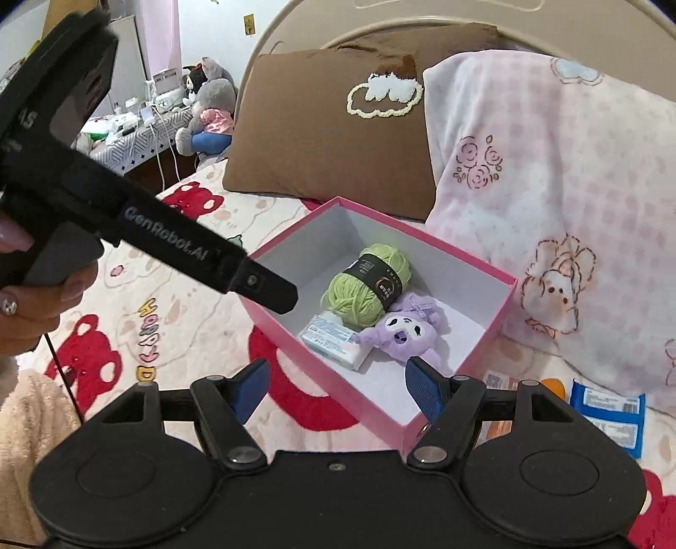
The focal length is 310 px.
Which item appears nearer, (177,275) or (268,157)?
(177,275)

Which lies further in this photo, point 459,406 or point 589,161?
point 589,161

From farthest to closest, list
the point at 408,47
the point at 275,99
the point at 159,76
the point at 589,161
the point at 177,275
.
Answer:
1. the point at 159,76
2. the point at 275,99
3. the point at 177,275
4. the point at 408,47
5. the point at 589,161

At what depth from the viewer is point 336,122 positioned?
1.730 ft

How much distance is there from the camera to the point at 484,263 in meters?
0.327

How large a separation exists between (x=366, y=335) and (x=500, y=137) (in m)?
0.301

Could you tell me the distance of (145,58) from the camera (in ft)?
5.786

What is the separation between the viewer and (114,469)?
0.139ft

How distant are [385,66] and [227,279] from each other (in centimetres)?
51.3

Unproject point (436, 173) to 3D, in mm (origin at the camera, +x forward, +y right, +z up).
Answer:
(434, 149, 177)

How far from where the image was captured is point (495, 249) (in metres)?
0.353

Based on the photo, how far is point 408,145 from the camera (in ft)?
1.491

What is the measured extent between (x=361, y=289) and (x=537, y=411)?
1.055 ft

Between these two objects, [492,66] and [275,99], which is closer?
[492,66]

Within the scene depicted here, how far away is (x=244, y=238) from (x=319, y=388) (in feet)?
1.229

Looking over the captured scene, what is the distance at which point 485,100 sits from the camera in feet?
1.016

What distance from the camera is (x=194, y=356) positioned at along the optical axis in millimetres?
431

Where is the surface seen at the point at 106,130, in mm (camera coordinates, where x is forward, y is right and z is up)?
(1098, -1148, 801)

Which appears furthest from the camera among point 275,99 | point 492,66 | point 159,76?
point 159,76

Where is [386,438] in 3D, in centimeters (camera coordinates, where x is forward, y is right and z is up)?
(29.2, 5.0, -14.9)

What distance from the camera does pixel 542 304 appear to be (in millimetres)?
324

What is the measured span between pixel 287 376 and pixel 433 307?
0.211 meters

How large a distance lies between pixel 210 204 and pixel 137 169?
71.4 centimetres
